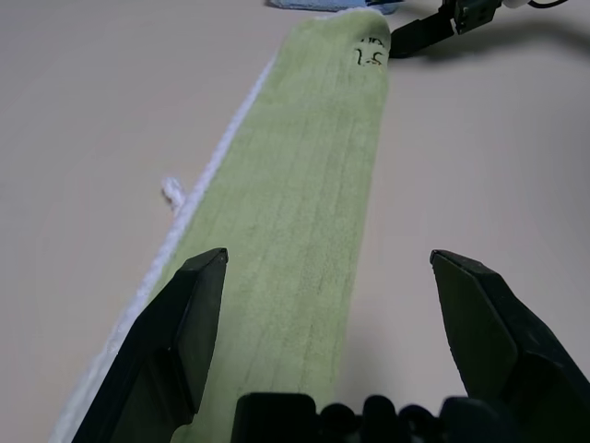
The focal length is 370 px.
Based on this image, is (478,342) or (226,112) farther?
(226,112)

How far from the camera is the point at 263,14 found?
0.45m

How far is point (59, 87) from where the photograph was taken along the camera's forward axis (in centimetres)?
38.2

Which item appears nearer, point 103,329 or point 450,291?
point 450,291

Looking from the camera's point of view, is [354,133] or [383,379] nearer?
[383,379]

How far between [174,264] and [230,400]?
0.09 meters

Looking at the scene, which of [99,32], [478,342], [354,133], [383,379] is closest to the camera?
[478,342]

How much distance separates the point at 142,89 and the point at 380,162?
256 millimetres

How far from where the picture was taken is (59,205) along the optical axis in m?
0.28

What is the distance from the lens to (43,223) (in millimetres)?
266

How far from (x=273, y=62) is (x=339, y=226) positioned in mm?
224

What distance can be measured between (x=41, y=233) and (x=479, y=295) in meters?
0.29

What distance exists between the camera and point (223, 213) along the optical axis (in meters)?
0.26

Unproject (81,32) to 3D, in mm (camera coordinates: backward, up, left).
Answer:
(-458, 245, 272)

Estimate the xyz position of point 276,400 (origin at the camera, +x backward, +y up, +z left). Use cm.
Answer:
(-6.1, -2.9, 0.3)

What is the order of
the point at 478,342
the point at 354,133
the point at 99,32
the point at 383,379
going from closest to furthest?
the point at 478,342 → the point at 383,379 → the point at 354,133 → the point at 99,32

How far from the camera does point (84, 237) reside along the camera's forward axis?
25.6cm

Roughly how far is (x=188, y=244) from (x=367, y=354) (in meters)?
0.13

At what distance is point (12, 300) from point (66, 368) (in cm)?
6.8

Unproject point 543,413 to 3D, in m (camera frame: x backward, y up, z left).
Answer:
(-0.070, -0.037, -0.048)

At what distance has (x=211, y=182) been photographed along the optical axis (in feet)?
0.92

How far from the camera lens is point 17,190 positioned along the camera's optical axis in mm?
290

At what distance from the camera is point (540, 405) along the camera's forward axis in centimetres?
7.1
